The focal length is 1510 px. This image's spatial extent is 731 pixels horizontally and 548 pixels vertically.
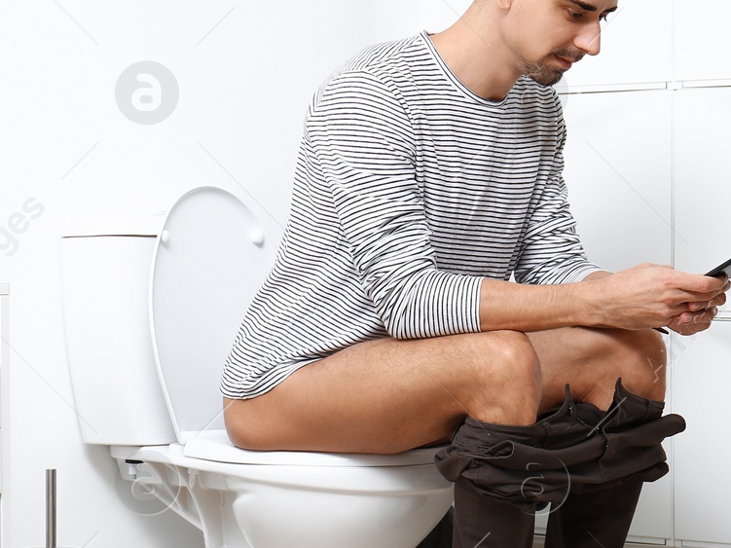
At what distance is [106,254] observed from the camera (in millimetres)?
2212

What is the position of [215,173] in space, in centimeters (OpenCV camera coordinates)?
(-26, -17, 257)

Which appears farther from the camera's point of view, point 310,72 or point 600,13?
point 310,72

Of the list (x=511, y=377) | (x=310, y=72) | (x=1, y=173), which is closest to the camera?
(x=511, y=377)

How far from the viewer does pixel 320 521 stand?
199 centimetres

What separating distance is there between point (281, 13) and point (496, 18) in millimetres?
746

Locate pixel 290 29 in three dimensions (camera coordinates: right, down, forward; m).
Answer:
(-0.14, -0.44, 2.73)

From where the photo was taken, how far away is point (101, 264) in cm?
221

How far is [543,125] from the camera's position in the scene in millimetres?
2188

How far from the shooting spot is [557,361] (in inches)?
77.8

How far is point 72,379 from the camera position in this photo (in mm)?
2268

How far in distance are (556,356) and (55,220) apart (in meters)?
0.80

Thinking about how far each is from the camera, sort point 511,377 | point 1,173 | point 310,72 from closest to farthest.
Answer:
point 511,377, point 1,173, point 310,72

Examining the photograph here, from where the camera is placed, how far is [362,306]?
6.56ft

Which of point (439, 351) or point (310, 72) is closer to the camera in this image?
point (439, 351)

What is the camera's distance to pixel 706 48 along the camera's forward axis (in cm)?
240

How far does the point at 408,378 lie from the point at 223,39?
36.2 inches

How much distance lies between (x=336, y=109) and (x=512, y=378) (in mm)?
450

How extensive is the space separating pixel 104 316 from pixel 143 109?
1.29 ft

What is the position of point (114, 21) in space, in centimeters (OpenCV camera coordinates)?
(-40, -40, 238)

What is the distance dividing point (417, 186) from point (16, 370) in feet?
2.21

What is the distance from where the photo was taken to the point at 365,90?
202 cm

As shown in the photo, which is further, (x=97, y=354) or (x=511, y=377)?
(x=97, y=354)
